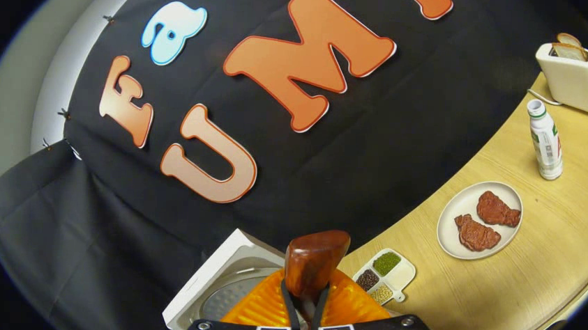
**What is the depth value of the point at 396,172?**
59 cm

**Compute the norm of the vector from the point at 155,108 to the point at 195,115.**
15 cm

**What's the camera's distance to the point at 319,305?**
9 cm

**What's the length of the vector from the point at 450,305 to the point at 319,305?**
42 cm

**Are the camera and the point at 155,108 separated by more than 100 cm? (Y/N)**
N

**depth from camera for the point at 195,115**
56 cm

